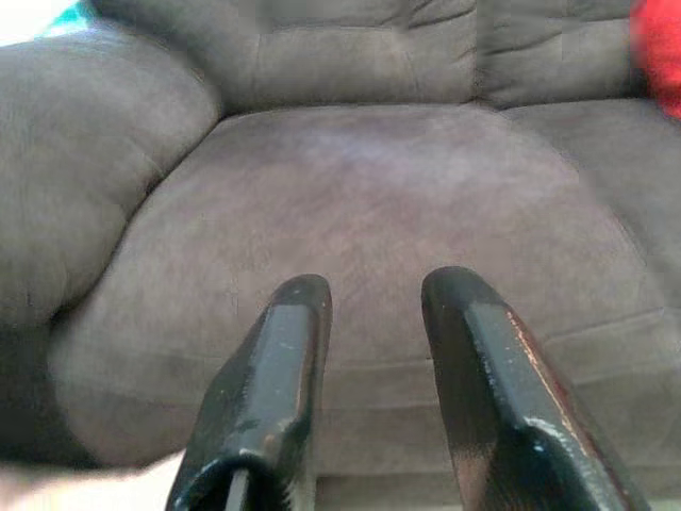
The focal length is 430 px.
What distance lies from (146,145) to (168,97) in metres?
0.132

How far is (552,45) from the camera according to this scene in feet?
2.333

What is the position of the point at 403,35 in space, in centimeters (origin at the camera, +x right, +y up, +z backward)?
(10.2, 33.9, -68.8)

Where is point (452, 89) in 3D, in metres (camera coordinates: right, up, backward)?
(0.190, 0.265, -0.722)

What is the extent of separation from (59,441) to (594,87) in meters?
0.869

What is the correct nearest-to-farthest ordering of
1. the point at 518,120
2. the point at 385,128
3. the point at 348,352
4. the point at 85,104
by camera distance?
1. the point at 348,352
2. the point at 85,104
3. the point at 385,128
4. the point at 518,120

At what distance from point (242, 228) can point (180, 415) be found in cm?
16.0

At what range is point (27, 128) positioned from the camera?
336mm

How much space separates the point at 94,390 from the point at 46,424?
0.243 feet

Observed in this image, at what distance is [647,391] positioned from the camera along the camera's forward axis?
0.348 m

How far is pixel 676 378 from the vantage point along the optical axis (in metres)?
0.345

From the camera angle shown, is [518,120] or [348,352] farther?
[518,120]

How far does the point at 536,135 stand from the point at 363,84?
0.939 ft

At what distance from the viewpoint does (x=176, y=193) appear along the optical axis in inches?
16.83

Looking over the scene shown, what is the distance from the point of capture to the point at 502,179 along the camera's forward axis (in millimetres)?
427

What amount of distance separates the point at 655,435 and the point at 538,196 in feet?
0.772

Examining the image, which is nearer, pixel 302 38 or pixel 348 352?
pixel 348 352

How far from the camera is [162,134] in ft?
1.644

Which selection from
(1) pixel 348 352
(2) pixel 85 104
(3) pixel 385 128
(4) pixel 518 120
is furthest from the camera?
(4) pixel 518 120

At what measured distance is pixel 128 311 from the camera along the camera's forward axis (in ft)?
1.086

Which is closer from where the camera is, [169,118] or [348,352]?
[348,352]

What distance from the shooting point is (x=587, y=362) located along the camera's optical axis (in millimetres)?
339

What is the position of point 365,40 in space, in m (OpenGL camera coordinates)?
(0.040, 0.326, -0.679)
